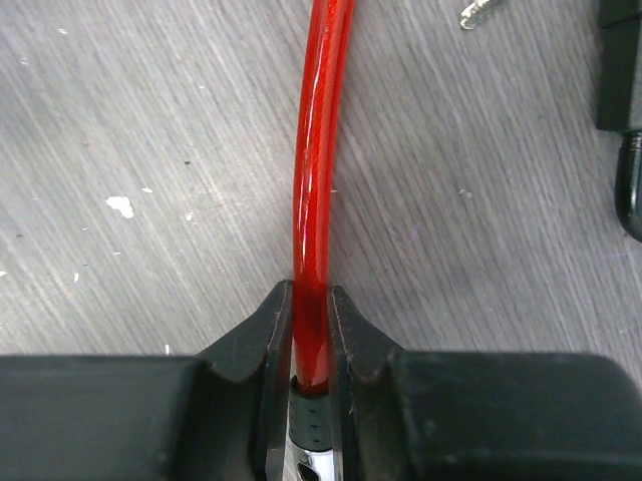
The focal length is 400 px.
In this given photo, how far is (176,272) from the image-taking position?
15.7cm

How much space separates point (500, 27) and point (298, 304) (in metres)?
0.114

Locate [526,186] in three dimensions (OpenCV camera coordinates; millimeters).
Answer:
(76, -21, 141)

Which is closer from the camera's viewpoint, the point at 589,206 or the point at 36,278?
the point at 589,206

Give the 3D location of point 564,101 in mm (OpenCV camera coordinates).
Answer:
(85, -49, 133)

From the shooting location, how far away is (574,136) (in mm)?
136

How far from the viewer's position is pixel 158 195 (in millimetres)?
150

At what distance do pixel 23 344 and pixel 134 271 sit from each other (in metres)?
0.065

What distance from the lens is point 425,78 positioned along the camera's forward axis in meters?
0.134

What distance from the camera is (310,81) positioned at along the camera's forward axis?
12.7cm

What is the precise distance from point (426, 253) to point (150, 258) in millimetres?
108

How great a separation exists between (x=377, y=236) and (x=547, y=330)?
77 mm

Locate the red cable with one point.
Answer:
(319, 150)

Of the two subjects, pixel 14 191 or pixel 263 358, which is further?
pixel 14 191

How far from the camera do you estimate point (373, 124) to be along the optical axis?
0.455 feet

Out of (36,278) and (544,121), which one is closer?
(544,121)

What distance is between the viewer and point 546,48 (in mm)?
129

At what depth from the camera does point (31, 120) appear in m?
0.146
